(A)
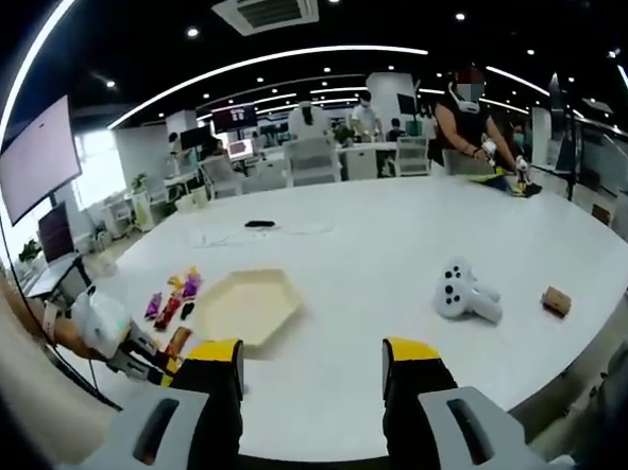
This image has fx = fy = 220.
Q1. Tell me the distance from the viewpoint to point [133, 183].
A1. 10.4 feet

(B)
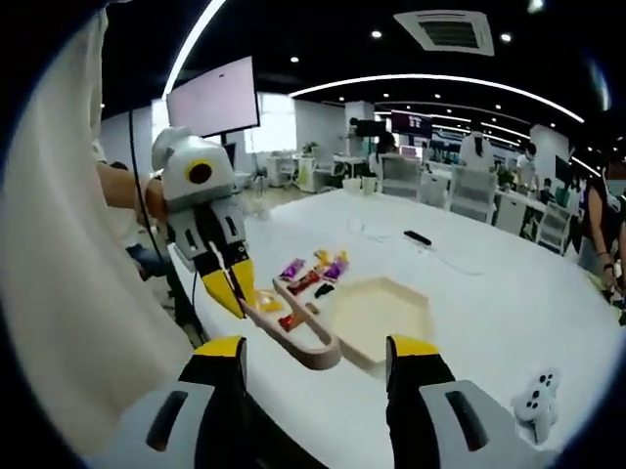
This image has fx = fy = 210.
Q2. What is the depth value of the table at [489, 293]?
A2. 1.3 feet

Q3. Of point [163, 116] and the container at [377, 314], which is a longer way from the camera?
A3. point [163, 116]

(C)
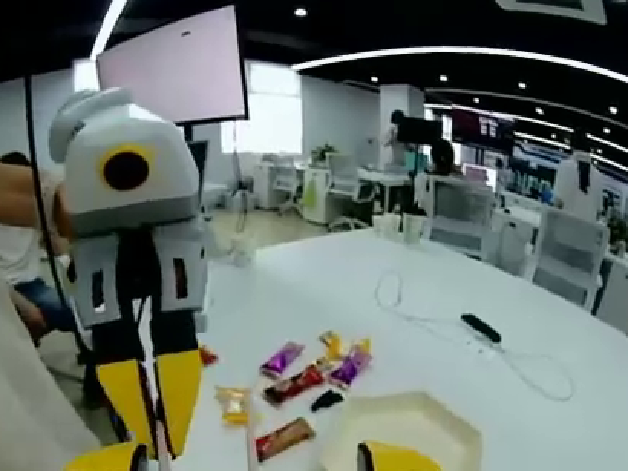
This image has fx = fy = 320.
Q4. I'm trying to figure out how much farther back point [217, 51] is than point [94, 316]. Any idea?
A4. 2.2 feet

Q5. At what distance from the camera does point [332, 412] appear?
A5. 1.3 feet

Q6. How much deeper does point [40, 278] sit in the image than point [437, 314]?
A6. 1.1 feet

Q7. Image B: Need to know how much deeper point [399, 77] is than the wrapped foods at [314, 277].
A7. 7.7 feet

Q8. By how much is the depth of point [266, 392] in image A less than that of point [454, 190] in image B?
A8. 4.3 feet

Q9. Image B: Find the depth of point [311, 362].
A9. 0.3 feet

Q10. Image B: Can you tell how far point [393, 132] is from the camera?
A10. 8.2 feet

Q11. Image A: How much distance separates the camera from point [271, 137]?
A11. 15.6 feet

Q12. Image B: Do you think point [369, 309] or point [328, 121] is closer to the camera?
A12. point [369, 309]

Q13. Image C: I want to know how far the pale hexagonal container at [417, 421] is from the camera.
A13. 1.3 feet

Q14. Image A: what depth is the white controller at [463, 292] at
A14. 1.0 feet

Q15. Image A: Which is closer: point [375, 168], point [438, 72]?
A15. point [375, 168]

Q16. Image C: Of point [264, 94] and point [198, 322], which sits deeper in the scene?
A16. point [264, 94]

